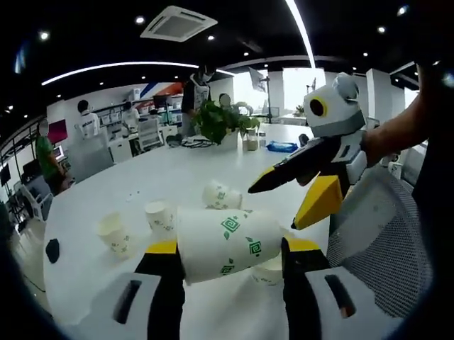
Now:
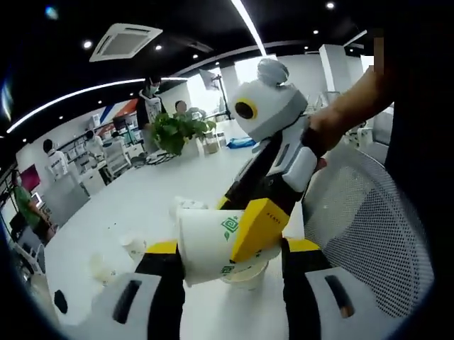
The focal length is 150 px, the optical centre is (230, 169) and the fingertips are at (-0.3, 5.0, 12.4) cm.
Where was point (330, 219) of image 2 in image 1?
[356, 235]
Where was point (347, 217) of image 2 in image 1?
[371, 235]
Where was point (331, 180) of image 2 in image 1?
[363, 198]
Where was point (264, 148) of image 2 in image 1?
[316, 144]
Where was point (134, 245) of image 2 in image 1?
[160, 215]
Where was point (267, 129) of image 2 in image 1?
[329, 130]
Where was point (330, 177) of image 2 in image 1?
[363, 195]
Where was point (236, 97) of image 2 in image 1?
[312, 95]
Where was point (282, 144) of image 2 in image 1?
[342, 145]
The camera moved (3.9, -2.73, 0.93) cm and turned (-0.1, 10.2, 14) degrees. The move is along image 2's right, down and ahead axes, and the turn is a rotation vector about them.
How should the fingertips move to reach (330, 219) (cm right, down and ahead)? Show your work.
In image 1: (356, 235)
Lens distortion: significant, but it mostly cancels in the depth
With the camera's turn undone = (356, 235) rotated by (0.1, -10.2, -14) degrees = (326, 201)
Parallax in y = 201 − 219 = -18 px
Pixels from centre = 201 − 169 = 32 px
Depth = (focal length × move down − pixels from centre × move ahead) / parallax = (150 × (-2.73) − 32 × 0.93) / (-18) = (-409.5 − 29.76) / (-18) = -439.26 / (-18) = 24.4 cm
Right of the camera ≈ 20.6 cm
Down from the camera ≈ 10.4 cm
Offset = (right, down, depth) − fingertips = (20.6, 10.4, 24.4) − (-0.3, 5.0, 12.4) = (20.9, 5.4, 12.0) cm
Would closing now pinch that exact spot? no
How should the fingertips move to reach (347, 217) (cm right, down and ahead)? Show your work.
In image 1: (371, 235)
Lens distortion: too large to triangulate
Depth by eye ≈ 20.9 cm
Right of the camera ≈ 22.1 cm
Down from the camera ≈ 9.2 cm
Offset = (right, down, depth) − fingertips = (22.1, 9.2, 20.9) − (-0.3, 5.0, 12.4) = (22.4, 4.2, 8.5) cm
Would closing now pinch that exact spot? no
